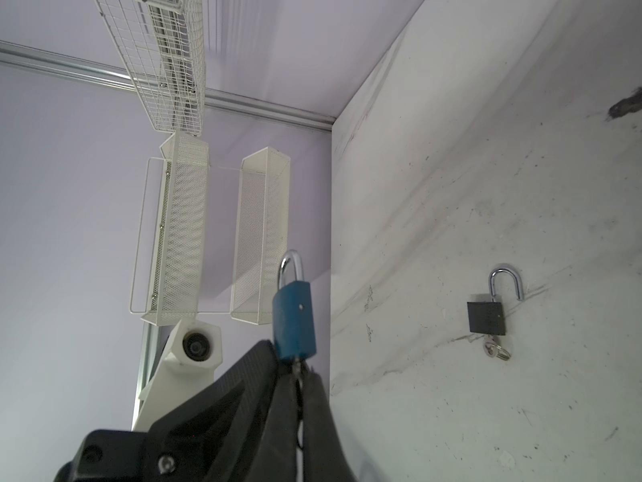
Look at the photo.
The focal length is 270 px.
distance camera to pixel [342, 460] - 6.2 cm
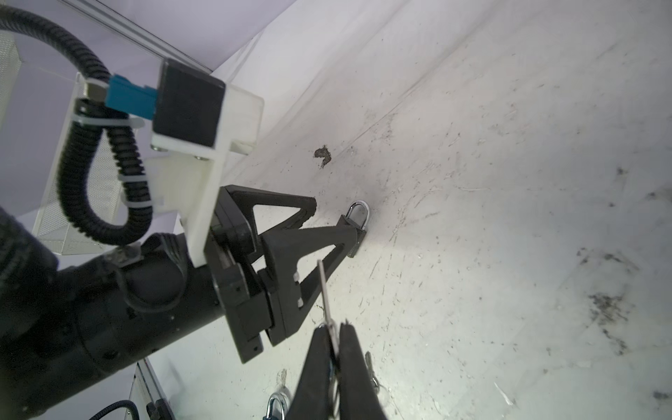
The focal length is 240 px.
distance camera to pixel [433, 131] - 20.4 cm
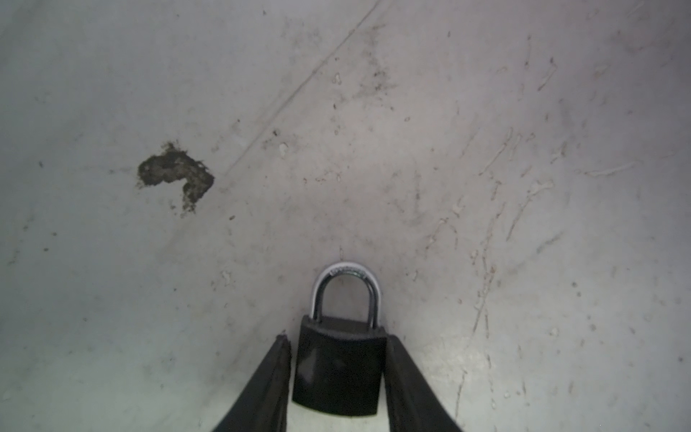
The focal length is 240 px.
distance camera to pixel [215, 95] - 9.8 cm
